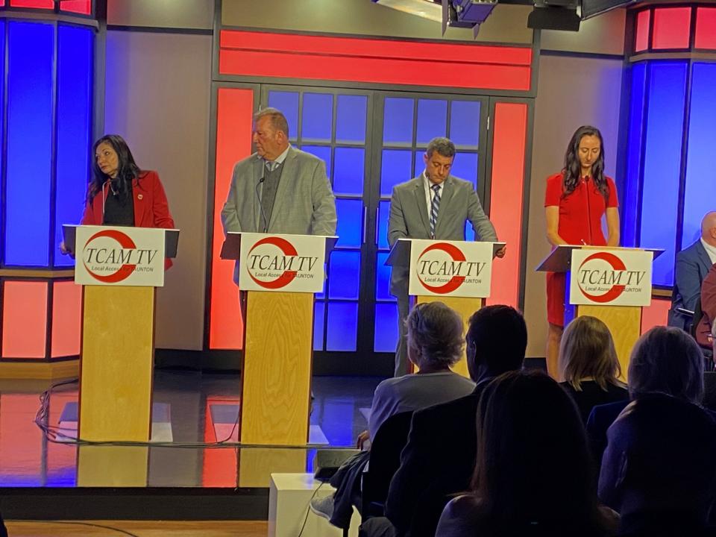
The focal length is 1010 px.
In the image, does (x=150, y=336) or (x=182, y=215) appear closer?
(x=150, y=336)

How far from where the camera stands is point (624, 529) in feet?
7.18

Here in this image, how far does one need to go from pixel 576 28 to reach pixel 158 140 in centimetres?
346

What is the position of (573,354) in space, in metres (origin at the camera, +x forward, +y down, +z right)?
(3.29, 0.28, 0.70)

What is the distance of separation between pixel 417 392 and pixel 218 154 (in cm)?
482

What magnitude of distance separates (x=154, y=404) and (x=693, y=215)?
168 inches

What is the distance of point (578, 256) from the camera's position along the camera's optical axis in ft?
16.8

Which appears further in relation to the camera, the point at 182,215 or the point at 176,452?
the point at 182,215

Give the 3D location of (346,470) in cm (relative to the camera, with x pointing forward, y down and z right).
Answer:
(330, 66, -4)

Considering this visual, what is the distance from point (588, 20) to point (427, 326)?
5.37 m

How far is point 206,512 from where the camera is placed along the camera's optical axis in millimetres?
4457

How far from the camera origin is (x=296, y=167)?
18.4 ft

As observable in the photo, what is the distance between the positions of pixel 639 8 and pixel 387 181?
94.4 inches

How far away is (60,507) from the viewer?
4.36 metres

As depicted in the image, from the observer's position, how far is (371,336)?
25.5ft

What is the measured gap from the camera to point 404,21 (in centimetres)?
762

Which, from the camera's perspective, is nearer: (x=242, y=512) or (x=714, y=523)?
(x=714, y=523)

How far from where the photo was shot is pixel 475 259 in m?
5.20

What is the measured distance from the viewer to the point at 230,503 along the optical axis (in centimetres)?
449

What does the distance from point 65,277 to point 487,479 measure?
5.84 metres

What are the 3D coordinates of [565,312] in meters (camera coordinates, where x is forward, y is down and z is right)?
(5.44, 0.23, 1.12)

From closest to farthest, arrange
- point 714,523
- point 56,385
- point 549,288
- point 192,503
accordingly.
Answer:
point 714,523 → point 192,503 → point 549,288 → point 56,385

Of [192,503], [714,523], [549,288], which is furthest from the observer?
[549,288]
